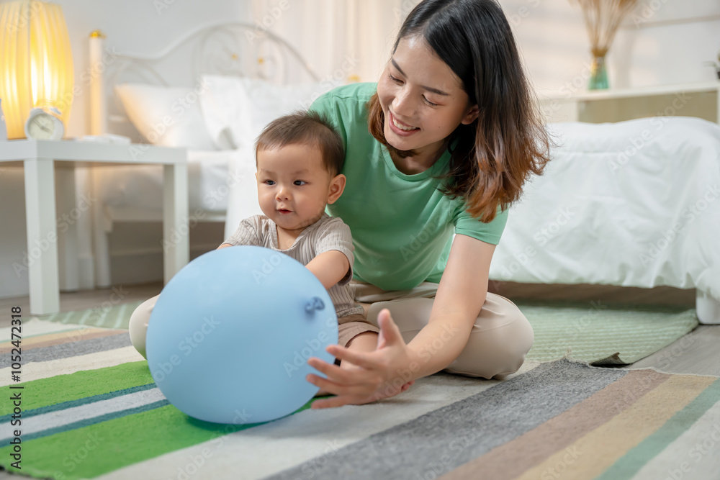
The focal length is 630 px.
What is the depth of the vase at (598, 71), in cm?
368.6
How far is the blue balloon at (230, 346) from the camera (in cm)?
78.7
